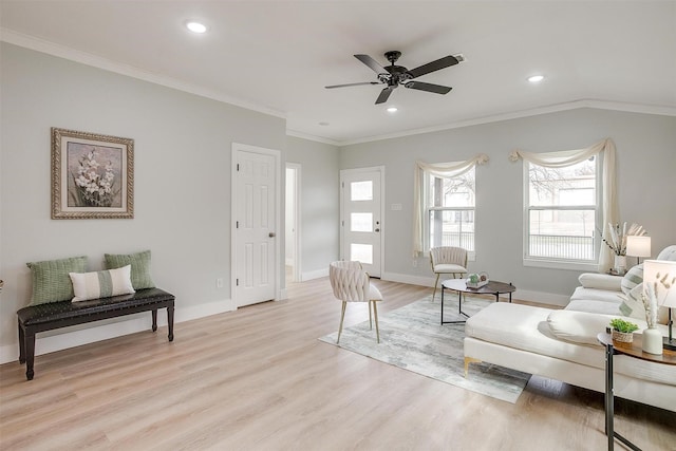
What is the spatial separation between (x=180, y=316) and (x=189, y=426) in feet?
7.25

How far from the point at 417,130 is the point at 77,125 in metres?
4.87

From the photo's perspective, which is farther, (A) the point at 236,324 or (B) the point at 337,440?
(A) the point at 236,324

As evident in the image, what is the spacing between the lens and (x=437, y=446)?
195 centimetres

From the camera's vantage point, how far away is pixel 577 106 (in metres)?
4.66

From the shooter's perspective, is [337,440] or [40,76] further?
[40,76]

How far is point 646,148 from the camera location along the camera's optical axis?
4.30 m

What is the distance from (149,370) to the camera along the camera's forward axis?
2.91 m

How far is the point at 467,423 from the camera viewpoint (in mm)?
2158

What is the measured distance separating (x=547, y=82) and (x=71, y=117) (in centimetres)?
493

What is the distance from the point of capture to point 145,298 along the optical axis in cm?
333

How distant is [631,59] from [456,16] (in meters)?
1.82

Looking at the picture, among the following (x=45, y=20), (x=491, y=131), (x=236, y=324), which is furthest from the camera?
(x=491, y=131)

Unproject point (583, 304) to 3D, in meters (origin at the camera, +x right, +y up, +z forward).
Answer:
(2.27, -0.73, 3.27)

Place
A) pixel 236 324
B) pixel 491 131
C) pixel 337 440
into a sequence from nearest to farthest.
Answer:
pixel 337 440 → pixel 236 324 → pixel 491 131

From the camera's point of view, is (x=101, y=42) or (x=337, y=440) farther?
(x=101, y=42)

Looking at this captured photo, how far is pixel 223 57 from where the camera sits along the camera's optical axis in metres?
3.38

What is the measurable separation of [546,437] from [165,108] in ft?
14.7

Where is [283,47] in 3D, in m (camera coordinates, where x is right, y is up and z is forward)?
(-0.48, 1.59, 3.14)

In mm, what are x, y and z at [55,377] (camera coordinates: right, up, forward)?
(-2213, -1191, 2771)

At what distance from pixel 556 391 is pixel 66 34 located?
4.78 metres

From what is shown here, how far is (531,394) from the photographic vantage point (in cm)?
250

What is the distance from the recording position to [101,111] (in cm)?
351
